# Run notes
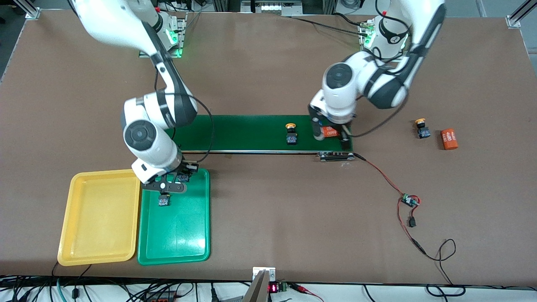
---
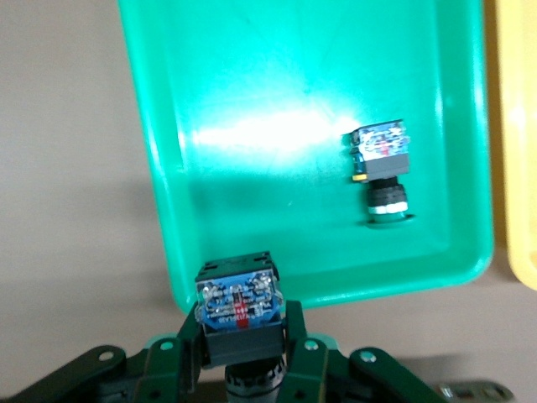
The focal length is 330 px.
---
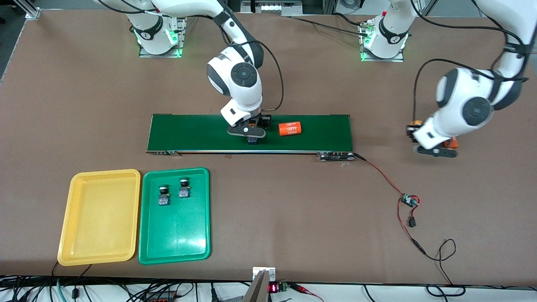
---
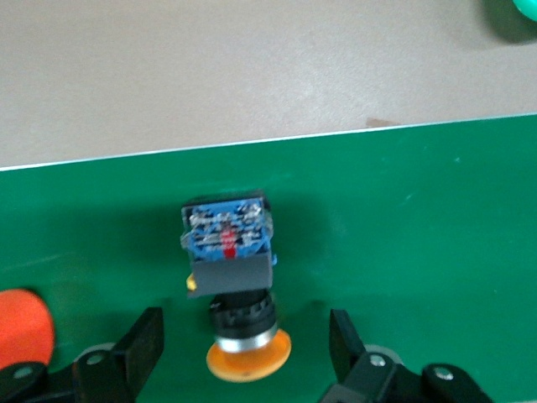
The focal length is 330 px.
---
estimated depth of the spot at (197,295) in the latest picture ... 5.4 inches.
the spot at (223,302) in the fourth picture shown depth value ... 5.6 inches.
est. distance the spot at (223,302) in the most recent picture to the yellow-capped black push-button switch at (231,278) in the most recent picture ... 0.6 inches.
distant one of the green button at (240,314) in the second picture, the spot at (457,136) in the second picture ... The spot at (457,136) in the second picture.
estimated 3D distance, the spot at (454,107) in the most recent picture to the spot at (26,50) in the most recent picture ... 11.4 inches.
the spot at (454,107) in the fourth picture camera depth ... 8.7 inches.
